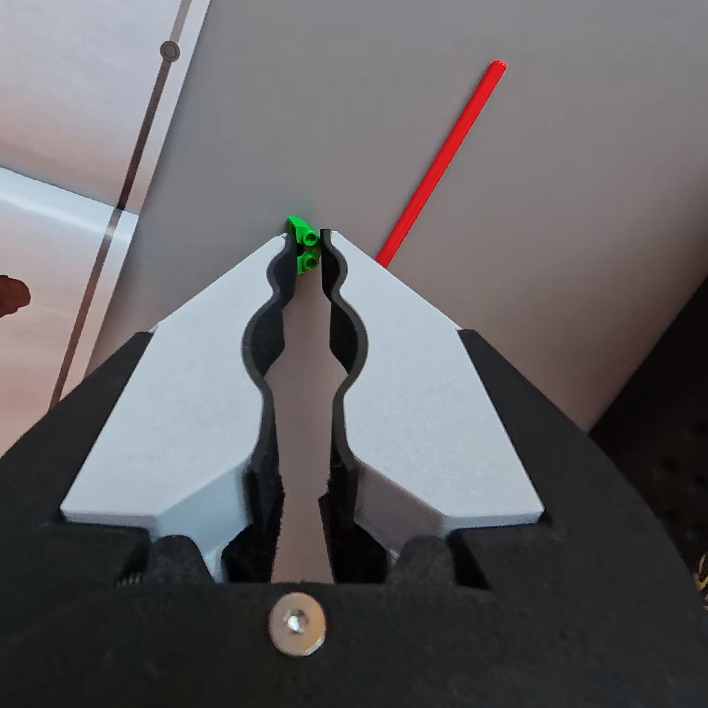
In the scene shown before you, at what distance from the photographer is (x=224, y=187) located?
0.137m

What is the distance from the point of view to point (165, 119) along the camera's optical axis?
121 mm

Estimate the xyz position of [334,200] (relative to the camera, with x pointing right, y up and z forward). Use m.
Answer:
(-0.007, 0.050, 0.150)

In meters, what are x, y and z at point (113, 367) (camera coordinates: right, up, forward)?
(-0.044, -0.002, 0.085)

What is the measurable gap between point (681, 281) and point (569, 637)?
20.4 cm

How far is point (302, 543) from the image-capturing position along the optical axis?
0.724 ft

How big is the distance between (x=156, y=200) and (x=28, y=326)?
50mm

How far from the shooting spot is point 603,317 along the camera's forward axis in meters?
0.211

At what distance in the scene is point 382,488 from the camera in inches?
2.84

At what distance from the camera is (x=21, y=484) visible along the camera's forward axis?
0.222 feet

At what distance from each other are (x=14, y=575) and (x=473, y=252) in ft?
0.514

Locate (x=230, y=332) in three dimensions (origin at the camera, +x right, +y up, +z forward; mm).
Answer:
(-25, 5, 94)

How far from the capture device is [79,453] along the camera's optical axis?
7.2 cm

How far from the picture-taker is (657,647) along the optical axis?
60mm

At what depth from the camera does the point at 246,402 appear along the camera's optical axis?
0.267ft
